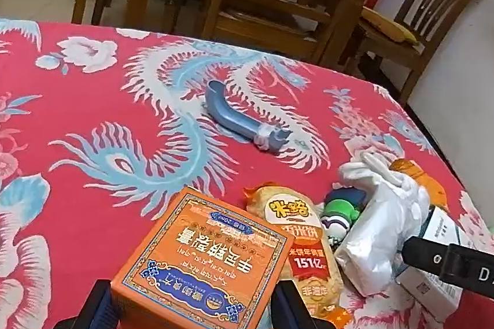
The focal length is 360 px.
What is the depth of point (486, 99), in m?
1.10
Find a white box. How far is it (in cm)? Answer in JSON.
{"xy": [438, 297], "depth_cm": 18.7}
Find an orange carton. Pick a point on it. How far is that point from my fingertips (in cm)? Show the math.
Where the fingertips would meet: pixel (197, 289), depth ≈ 13.1 cm
Orange carton: pixel (194, 292), depth ≈ 10.5 cm
Ahead = object depth - fingertip depth = 10.5 - 13.1 = -2.6 cm
Right of the fingertips ≈ -0.1 cm
Down from the fingertips ≈ -0.6 cm
Total distance = √(ahead² + right² + down²) = √((-2.6)² + (-0.1)² + (-0.6)²) = 2.7 cm
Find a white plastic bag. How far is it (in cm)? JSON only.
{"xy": [394, 214], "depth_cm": 19.4}
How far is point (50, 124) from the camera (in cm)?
22.9
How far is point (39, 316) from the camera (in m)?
0.14
